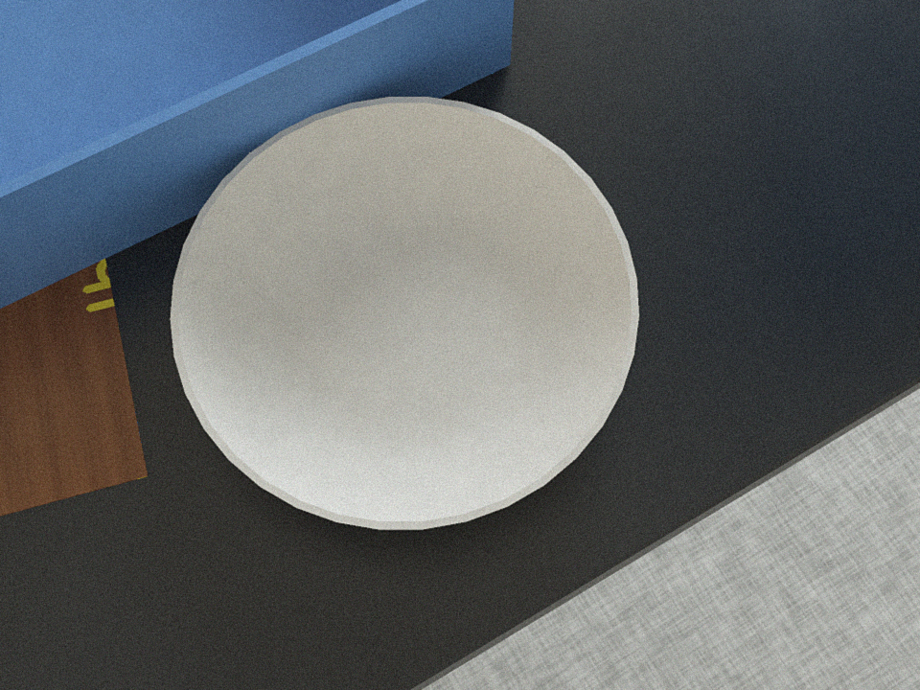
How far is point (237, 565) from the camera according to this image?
1.551ft

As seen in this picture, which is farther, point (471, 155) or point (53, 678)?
point (471, 155)

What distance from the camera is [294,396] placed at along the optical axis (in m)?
0.491

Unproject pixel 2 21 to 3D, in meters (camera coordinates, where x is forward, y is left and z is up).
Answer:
(0.559, 0.215, 0.152)

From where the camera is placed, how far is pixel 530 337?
1.644 feet

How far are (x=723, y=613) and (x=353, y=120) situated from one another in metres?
0.994

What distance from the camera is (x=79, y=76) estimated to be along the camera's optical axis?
54.8 centimetres

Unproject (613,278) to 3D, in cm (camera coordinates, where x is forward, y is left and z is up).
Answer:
(48.4, -6.2, 2.7)

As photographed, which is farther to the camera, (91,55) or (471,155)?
(91,55)

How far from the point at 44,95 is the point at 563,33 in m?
0.241

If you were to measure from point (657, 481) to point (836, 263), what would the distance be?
127mm

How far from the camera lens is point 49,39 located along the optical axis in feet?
1.822

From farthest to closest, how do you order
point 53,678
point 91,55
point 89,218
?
point 91,55 → point 89,218 → point 53,678

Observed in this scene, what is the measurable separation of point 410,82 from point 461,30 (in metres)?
0.033

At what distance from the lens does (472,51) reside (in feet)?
1.725

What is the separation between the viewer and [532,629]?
1346mm

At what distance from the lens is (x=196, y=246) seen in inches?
19.10
